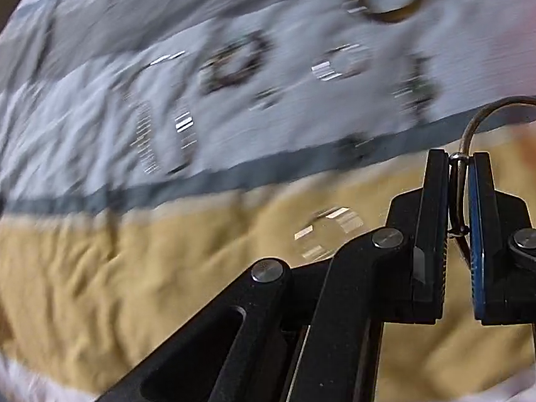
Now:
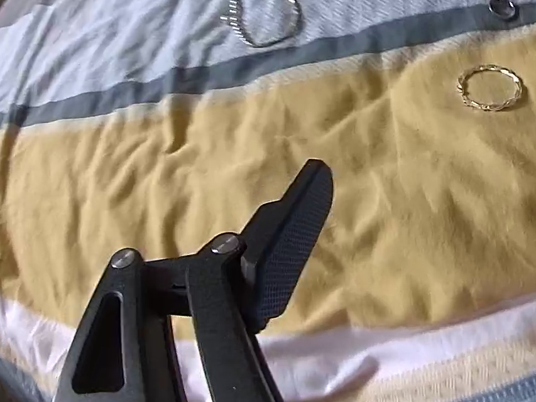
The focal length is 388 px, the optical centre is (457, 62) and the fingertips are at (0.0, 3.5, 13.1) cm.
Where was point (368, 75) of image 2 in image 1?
[238, 212]
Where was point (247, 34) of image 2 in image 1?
[153, 159]
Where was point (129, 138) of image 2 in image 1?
[79, 243]
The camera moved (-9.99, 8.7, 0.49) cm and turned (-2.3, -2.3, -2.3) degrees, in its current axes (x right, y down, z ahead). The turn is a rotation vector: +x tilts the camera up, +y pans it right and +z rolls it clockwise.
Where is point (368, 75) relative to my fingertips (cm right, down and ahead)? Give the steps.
Same point in image 1: (238, 212)
Lens distortion: too large to triangulate
Depth by eye ≈ 24.4 cm
Right of the camera = (x − centre x) × depth ÷ focal length = (368 − 457) × 24.4 ÷ 388 = -5.6 cm
Down from the camera = (y − centre y) × depth ÷ focal length = (75 − 62) × 24.4 ÷ 388 = 0.8 cm
From the fingertips = (right, down, depth) − fingertips = (-5.6, 0.8, 24.4) − (0.0, 3.5, 13.1) = (-5.6, -2.7, 11.3) cm
If I closed now, would that point be between the fingertips? no
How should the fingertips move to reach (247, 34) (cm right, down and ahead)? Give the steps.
Same point in image 1: (153, 159)
Lens distortion: too large to triangulate
Depth by eye ≈ 26.7 cm
Right of the camera ≈ -16.2 cm
Down from the camera ≈ -2.2 cm
From the fingertips = (right, down, depth) − fingertips = (-16.2, -2.2, 26.7) − (0.0, 3.5, 13.1) = (-16.2, -5.7, 13.6) cm
If I closed now, would that point be between the fingertips? no
